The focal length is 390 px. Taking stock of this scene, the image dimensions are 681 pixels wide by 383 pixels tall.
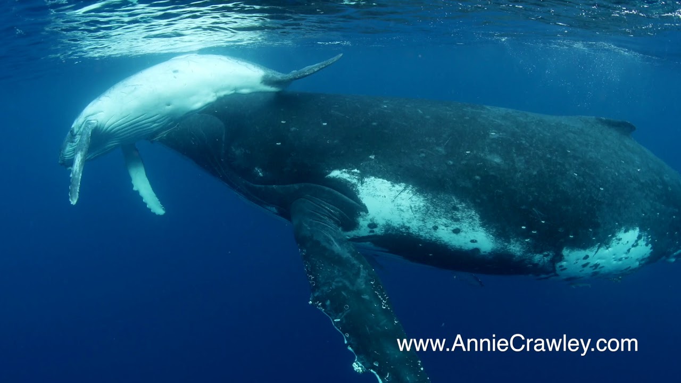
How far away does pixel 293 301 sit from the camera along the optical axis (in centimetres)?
1709

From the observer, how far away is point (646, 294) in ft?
58.4

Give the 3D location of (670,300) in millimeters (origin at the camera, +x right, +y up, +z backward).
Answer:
(15089, -4981, -17734)

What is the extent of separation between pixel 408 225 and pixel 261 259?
16453 millimetres

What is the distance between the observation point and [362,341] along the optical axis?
13.3 feet

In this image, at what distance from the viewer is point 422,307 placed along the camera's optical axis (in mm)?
15344

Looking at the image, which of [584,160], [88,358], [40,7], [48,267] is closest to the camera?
[584,160]

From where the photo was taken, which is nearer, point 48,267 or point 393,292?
point 393,292

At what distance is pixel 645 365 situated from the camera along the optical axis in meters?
15.4

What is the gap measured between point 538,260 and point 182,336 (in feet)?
55.7

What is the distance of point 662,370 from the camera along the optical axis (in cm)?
1538

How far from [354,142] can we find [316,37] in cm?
2290

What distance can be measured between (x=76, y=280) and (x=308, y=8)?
2299cm

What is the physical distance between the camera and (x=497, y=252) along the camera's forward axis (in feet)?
18.4

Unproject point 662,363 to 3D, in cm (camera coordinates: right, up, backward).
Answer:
(1295, -692, -1558)

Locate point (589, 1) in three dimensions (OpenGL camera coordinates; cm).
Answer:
(953, 725, -1480)

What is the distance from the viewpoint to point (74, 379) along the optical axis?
733 inches

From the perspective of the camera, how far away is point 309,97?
6.37 m

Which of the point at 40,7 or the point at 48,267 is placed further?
the point at 48,267

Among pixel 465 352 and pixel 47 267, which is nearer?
pixel 465 352

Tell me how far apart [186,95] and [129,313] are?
1916 cm

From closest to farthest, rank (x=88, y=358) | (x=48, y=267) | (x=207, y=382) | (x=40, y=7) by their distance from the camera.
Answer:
1. (x=40, y=7)
2. (x=207, y=382)
3. (x=88, y=358)
4. (x=48, y=267)

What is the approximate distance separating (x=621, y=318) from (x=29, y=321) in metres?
32.0
